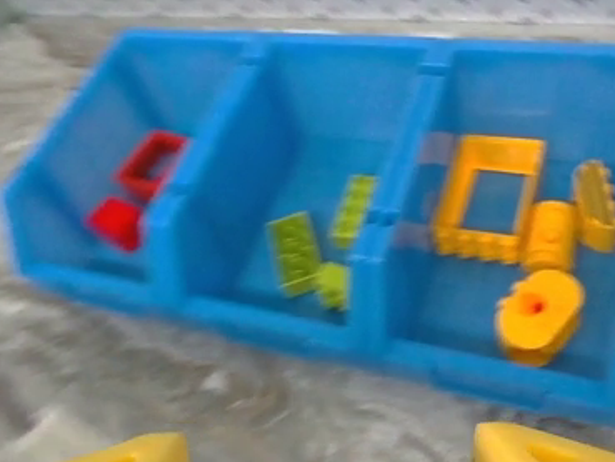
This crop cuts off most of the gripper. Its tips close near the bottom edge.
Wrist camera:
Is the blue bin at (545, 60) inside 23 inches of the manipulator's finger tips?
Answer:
yes
